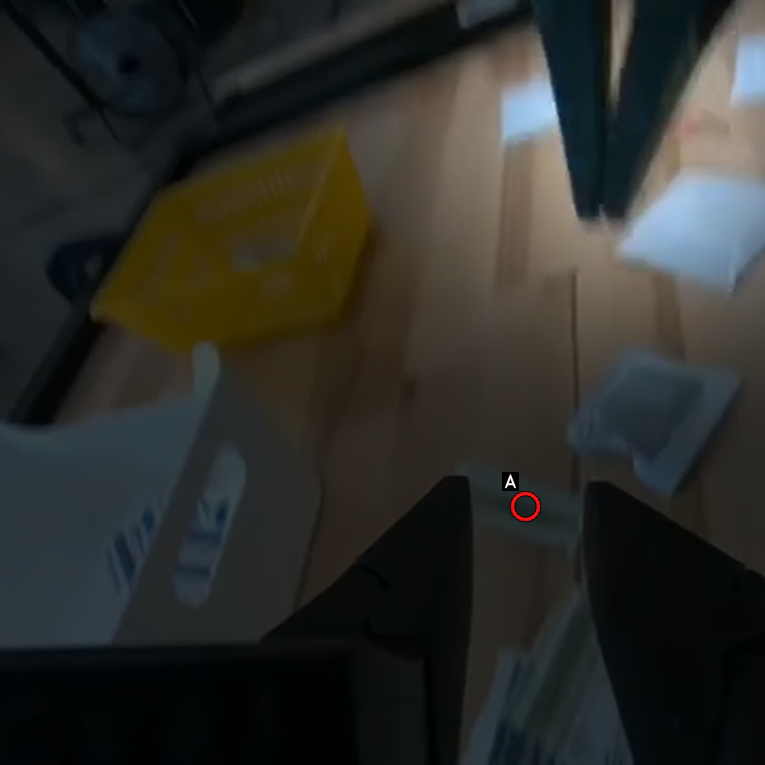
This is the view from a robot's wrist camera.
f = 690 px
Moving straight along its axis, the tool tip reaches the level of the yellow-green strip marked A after 13.1 cm.
